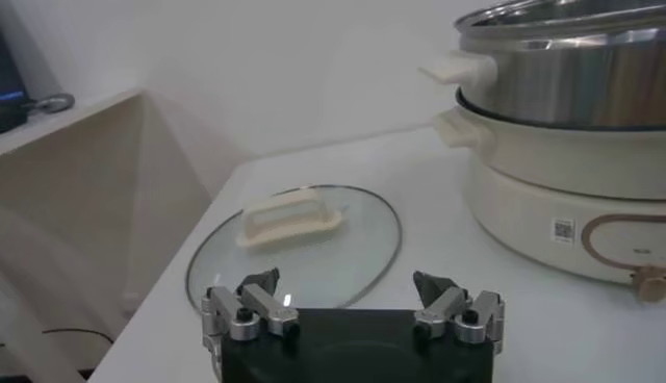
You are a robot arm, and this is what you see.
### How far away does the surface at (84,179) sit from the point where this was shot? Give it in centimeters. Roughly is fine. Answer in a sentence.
In this image, the depth of the surface at (84,179) is roughly 84 centimeters.

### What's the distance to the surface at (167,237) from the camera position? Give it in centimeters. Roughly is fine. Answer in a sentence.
From the viewpoint of this photo, the surface at (167,237) is 91 centimeters away.

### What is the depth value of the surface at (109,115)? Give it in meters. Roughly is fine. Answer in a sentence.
From the lens, the surface at (109,115) is about 0.75 meters away.

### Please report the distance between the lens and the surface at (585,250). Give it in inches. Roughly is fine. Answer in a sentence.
From the viewpoint of this photo, the surface at (585,250) is 11 inches away.

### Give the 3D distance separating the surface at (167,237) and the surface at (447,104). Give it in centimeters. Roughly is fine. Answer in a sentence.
The surface at (167,237) and the surface at (447,104) are 77 centimeters apart.

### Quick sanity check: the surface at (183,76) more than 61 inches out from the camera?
No.

